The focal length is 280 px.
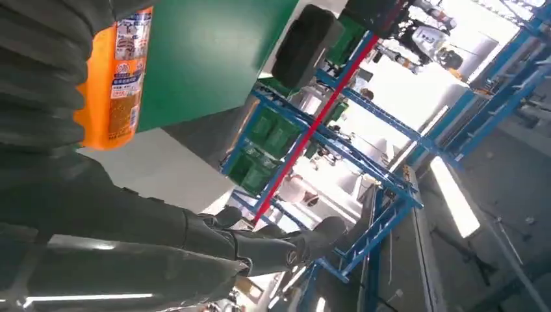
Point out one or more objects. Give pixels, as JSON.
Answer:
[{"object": "orange bottle", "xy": [117, 85]}]

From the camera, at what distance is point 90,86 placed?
0.998ft

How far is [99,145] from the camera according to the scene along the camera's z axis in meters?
0.353
